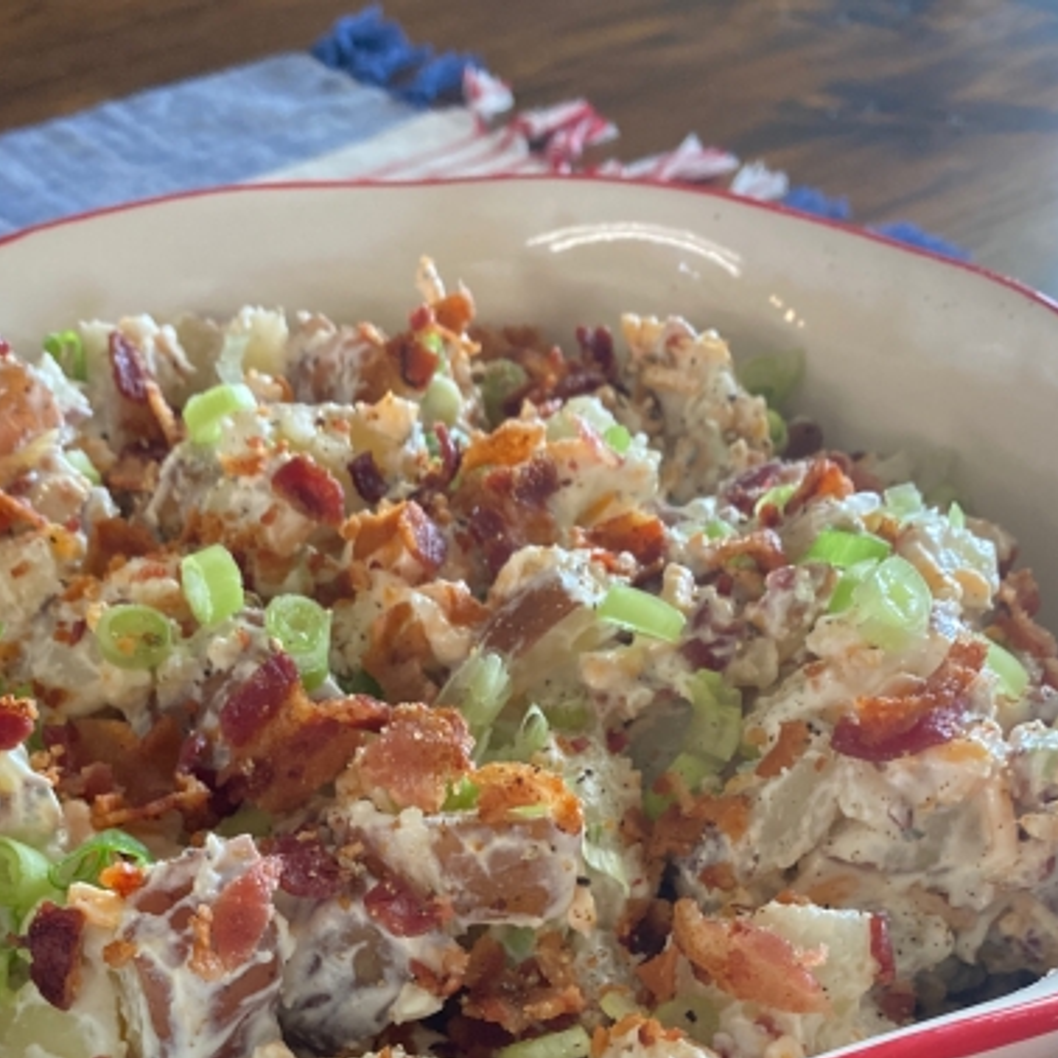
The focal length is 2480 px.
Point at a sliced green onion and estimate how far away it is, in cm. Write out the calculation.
Position in the image: (99, 857)
Opposite edges: (51, 877), (141, 841)
Span in pixels = √((141 - 51)² + (877 - 841)²) = 97 px
Physical span ≈ 1.3 cm
Depth = focal length · physical span / span in pixels = 2480 · 1.3 / 97 = 33.2 cm
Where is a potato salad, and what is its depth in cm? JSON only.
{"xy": [396, 731], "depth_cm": 33.9}
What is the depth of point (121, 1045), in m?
0.322
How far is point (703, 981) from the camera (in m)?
0.326
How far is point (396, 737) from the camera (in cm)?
33.9
